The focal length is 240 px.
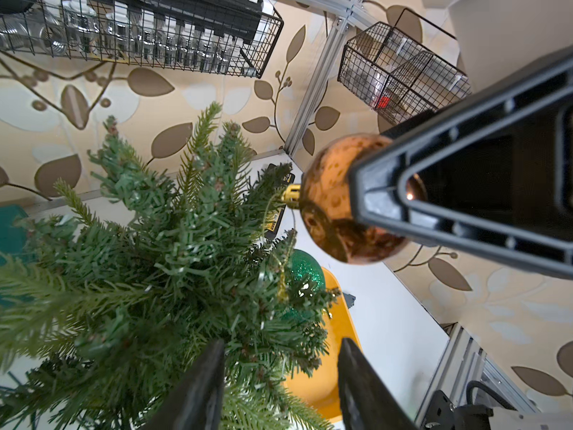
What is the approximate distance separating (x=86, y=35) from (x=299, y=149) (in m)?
0.690

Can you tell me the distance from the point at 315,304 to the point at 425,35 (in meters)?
0.631

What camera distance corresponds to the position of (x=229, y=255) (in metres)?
0.139

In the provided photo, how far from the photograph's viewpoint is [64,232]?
11.8cm

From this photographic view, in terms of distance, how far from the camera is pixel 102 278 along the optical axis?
135 millimetres

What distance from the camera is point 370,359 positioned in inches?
19.90

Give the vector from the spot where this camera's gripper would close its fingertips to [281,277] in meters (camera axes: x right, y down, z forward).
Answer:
(-0.001, -0.020, 0.028)

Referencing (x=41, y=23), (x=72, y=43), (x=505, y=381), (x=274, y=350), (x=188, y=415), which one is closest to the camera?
(x=188, y=415)

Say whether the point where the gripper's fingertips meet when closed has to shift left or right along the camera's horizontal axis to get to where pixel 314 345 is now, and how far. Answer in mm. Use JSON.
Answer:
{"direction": "right", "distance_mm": 21}

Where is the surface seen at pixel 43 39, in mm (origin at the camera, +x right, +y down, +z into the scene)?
(-218, -147, 210)

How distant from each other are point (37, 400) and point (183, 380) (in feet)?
0.472

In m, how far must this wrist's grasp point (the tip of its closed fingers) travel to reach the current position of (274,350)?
0.074

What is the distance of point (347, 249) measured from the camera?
0.092m

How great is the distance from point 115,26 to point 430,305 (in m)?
0.872

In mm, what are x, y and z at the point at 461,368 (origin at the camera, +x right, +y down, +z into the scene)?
(415, 343, 577)

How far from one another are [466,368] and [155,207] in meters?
0.766

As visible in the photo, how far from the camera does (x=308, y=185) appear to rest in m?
0.096

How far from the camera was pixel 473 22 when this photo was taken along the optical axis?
0.117 m

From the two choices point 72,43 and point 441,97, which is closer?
point 72,43

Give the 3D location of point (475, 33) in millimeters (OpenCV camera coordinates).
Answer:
(92, -83, 118)

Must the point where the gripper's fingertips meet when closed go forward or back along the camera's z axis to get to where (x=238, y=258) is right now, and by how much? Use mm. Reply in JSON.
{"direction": "forward", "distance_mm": 44}

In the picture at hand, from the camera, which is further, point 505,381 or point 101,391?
point 505,381

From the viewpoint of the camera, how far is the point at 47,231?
0.114 meters

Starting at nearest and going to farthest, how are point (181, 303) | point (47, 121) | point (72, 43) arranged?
point (181, 303) → point (72, 43) → point (47, 121)

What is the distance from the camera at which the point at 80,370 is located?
0.151 meters

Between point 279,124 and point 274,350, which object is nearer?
point 274,350

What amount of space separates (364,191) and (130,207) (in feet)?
0.344
